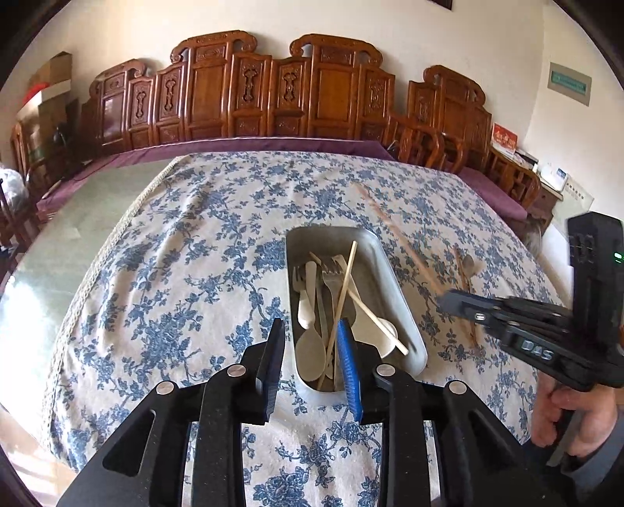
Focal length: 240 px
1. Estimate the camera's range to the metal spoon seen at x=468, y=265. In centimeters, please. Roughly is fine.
37
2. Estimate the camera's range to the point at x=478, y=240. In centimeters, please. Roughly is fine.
44
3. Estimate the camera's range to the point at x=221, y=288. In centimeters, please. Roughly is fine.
29
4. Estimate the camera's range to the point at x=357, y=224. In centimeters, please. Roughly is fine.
42
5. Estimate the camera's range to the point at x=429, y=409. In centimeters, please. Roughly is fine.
7
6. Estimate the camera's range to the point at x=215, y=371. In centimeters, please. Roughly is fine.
21
